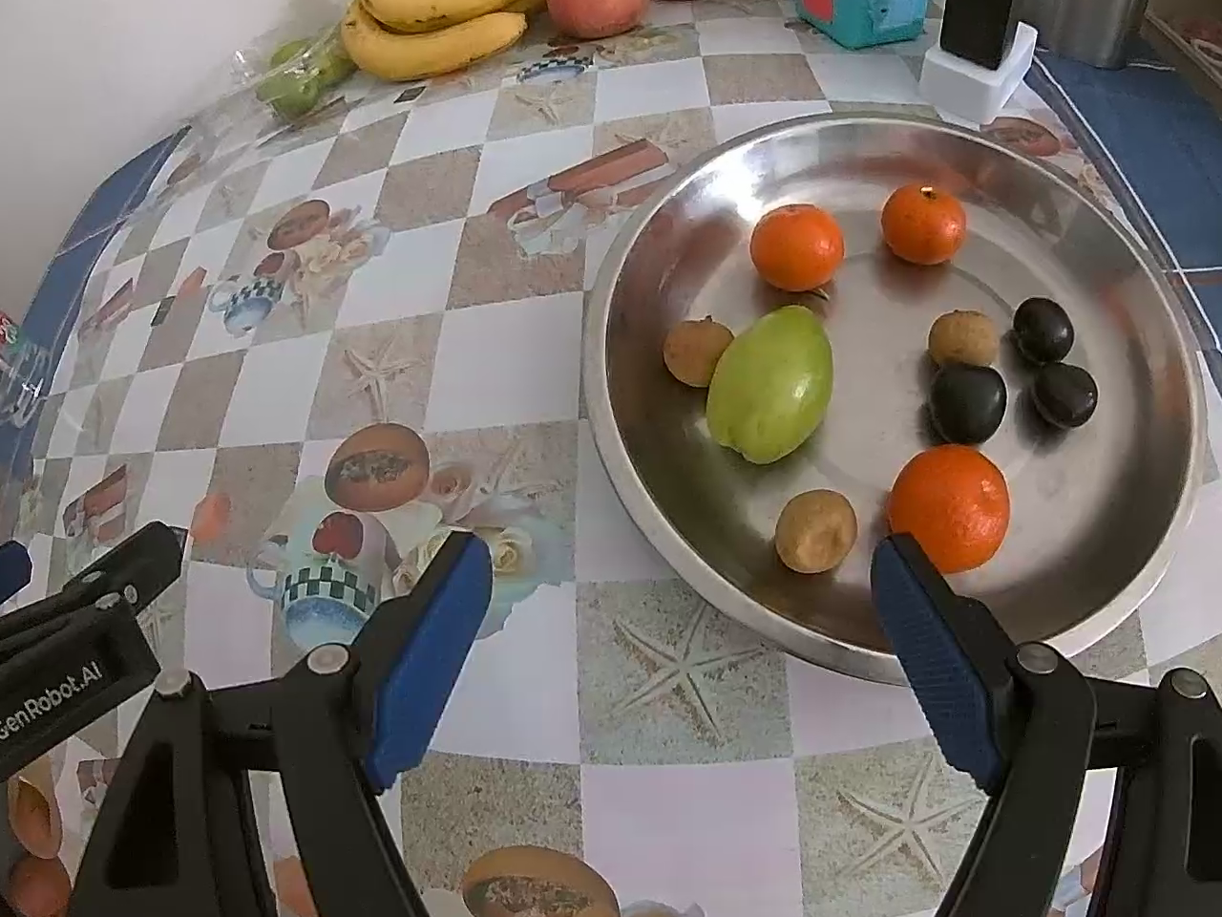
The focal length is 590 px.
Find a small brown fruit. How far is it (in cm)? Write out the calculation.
Location: (814, 528)
Opposite edges: (815, 489), (815, 572)
Apparent size = 572 - 489 = 83 px
Real size ≈ 2.5 cm
Distance = focal length · real size / apparent size = 590 · 2.5 / 83 = 17.8 cm
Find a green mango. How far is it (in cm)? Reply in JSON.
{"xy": [772, 386], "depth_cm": 17.7}
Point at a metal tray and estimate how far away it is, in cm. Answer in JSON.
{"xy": [1101, 494], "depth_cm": 17.1}
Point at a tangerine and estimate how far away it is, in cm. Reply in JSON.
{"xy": [947, 498], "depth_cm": 15.4}
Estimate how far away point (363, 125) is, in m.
0.35
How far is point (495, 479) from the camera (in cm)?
20.8
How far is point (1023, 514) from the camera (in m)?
0.18
